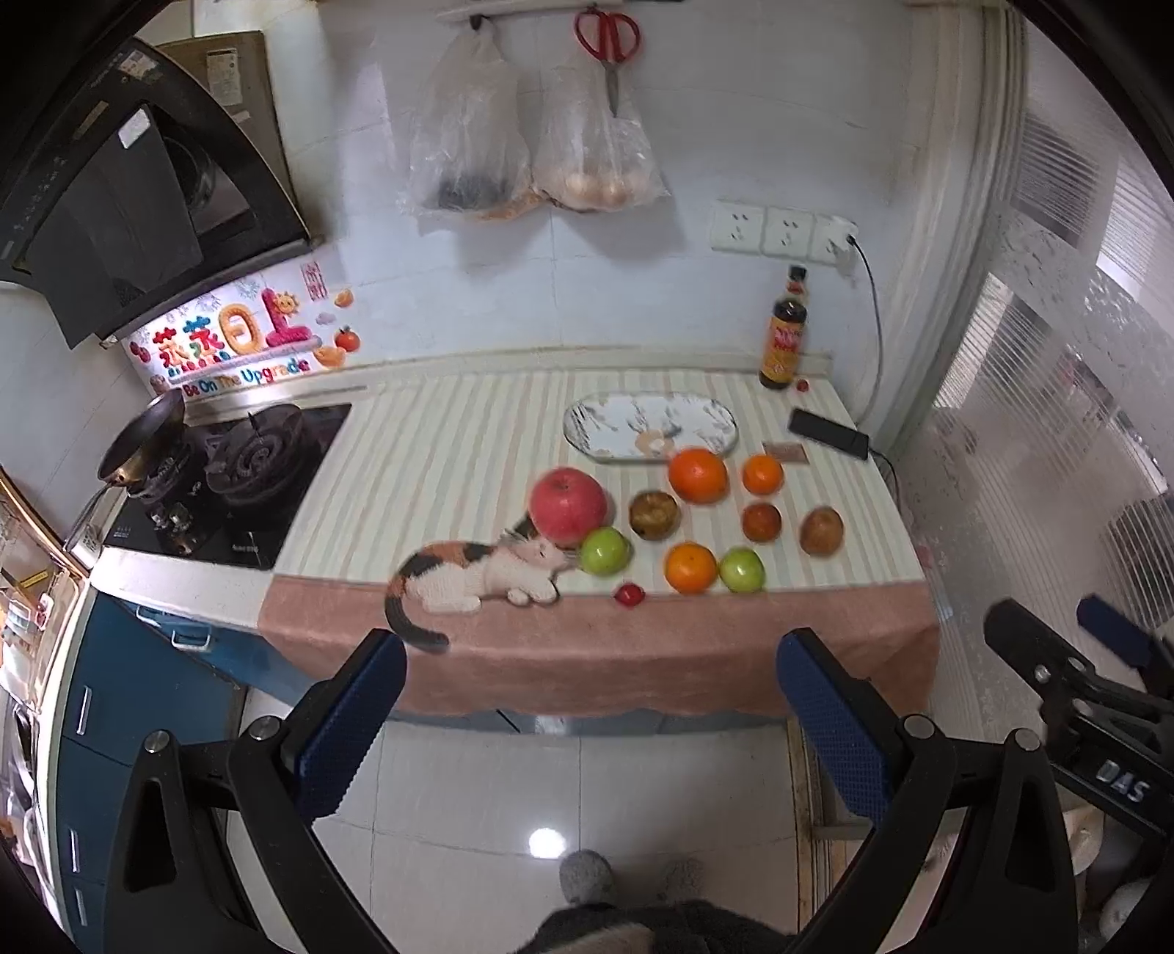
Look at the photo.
The width of the orange at [690, 568] is six centimetres.
Looking through the camera, the plate is about seventy-three centimetres away.
Looking through the camera, the small red fruit at [629, 594] is about fifty-two centimetres away.
Seen from the camera, the orange at [690, 568] lies at a depth of fifty-one centimetres.
The true length of the plate, not its pixel size, is twenty-eight centimetres.
